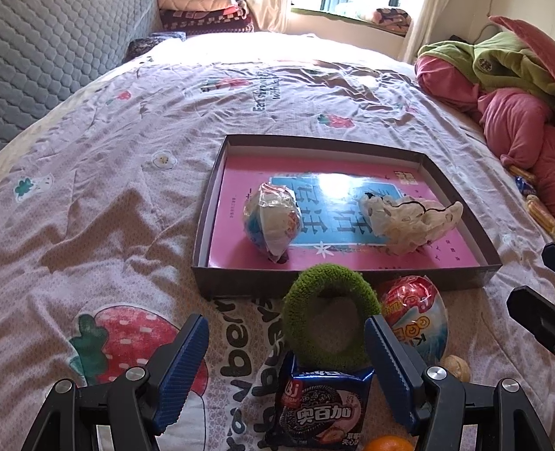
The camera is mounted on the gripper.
What's the depth to point (290, 295)? (Unit: mm) A rough figure will do.
=> 169 mm
What's the z-distance of point (269, 297) from the camera? (Unit: mm) A rough figure will do.
=> 210 mm
Measure point (389, 360) to point (269, 297), straight line. (Unit: mm) A rough figure will do.
=> 139 mm
So how far away from us is point (469, 278) in this picture? (Unit: mm) A rough figure will do.
=> 216 mm
What is the depth value of point (176, 137)? (Unit: mm) A rough figure will do.
=> 371 mm
Point (389, 360) is how far from the camera? (Unit: mm) A rough figure will do.
=> 79 mm
How far from the camera would you say point (344, 331) is? (Unit: mm) A rough figure will do.
=> 194 mm
What's the depth of point (212, 435) in this frame? (Unit: mm) A rough figure will do.
=> 133 mm
